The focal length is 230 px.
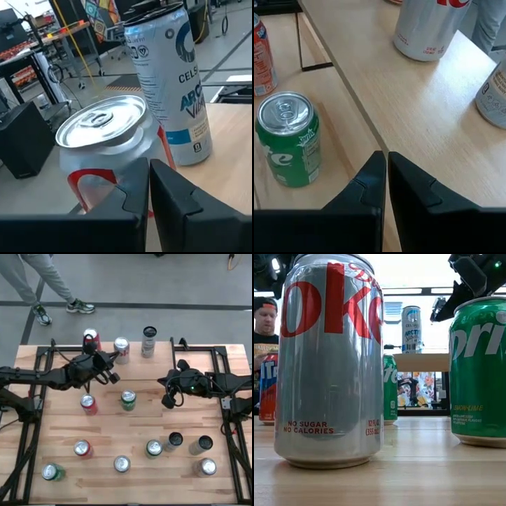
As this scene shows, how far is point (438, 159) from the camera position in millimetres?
192

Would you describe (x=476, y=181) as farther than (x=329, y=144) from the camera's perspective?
No

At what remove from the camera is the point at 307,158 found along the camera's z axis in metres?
0.243

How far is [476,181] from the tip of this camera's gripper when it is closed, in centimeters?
10.8

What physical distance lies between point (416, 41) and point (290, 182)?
222mm

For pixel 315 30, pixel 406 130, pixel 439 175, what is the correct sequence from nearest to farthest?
1. pixel 439 175
2. pixel 406 130
3. pixel 315 30

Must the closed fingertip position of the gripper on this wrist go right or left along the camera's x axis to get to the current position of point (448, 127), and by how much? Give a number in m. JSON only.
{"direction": "right", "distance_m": 0.058}

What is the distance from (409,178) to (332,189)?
24.8cm

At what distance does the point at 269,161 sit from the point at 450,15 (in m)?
0.239

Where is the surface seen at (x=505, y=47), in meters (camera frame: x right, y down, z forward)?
(1.278, -0.803, 2.356)

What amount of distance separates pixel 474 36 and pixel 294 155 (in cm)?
164.4

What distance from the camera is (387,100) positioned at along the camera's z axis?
0.222m

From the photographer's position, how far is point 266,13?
1.688 feet

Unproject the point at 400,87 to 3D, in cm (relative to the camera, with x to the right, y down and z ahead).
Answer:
(2.1, -3.9, 23.6)

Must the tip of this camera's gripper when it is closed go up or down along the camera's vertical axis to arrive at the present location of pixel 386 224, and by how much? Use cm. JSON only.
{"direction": "down", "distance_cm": 10.8}

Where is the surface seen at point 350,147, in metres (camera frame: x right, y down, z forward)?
(-0.045, 0.033, 0.348)

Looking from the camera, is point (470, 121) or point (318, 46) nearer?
point (470, 121)

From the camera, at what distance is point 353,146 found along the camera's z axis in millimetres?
350

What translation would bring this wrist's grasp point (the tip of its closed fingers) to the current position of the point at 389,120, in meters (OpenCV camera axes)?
(0.003, -0.022, 0.098)

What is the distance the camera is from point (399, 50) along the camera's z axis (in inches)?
10.45

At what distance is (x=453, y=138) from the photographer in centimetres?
20.8

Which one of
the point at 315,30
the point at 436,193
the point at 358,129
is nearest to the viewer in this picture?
the point at 436,193

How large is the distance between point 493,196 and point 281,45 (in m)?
0.463

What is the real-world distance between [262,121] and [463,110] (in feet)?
0.641

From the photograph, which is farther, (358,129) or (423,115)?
(358,129)

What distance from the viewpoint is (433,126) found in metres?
0.212

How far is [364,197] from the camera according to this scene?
0.210 feet
